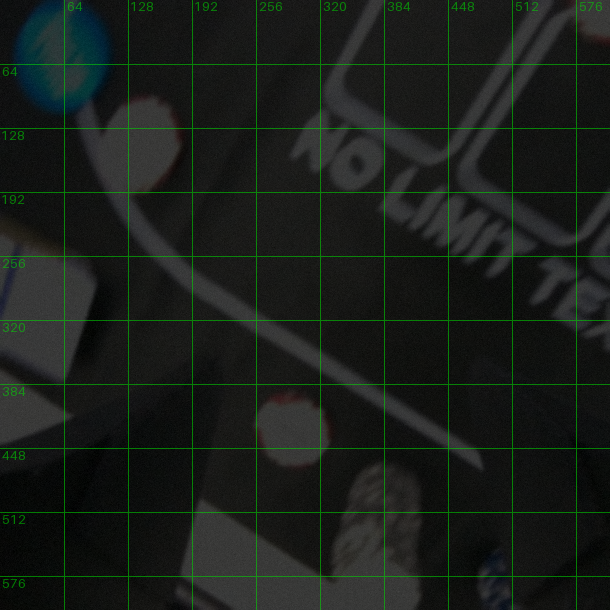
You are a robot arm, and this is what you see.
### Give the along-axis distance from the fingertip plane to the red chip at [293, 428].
Close to 5.2 cm.

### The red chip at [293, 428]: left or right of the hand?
Should be left.

